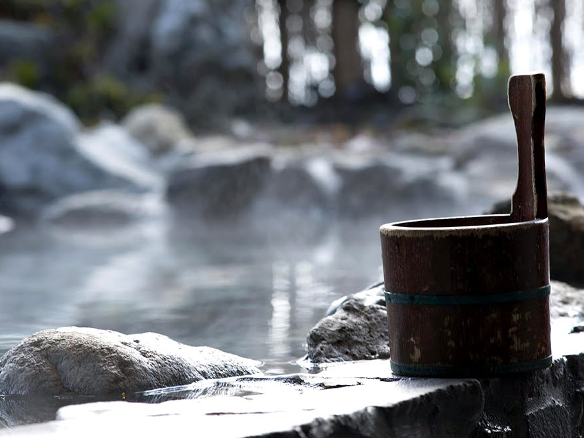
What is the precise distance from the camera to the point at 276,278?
5559 millimetres

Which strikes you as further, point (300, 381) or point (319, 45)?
point (319, 45)

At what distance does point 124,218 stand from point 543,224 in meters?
9.05

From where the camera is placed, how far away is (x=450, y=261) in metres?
2.03

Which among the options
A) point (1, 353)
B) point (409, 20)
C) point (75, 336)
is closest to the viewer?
point (75, 336)

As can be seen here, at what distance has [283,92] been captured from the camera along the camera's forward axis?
63.3ft

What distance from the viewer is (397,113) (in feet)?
58.3

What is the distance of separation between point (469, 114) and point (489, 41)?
205 centimetres

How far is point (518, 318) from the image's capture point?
2.08 m

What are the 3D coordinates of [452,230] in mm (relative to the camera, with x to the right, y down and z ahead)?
(339, 24, 2017)

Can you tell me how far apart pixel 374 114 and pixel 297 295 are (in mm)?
13572

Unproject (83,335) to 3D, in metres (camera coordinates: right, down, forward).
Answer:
(-0.54, 0.30, 2.49)

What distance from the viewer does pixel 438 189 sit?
400 inches

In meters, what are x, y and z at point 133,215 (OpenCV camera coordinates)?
(-1.81, -0.04, 10.97)

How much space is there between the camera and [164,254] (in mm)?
7368

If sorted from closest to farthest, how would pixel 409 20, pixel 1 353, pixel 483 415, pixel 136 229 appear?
pixel 483 415 < pixel 1 353 < pixel 136 229 < pixel 409 20

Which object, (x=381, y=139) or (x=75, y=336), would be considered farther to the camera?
(x=381, y=139)

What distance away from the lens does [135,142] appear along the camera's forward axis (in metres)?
14.2

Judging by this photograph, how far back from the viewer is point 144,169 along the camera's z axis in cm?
1344

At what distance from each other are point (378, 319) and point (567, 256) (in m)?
0.99

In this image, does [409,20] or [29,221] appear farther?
[409,20]

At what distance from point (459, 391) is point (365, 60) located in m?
17.5

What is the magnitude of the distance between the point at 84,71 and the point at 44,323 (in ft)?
46.5
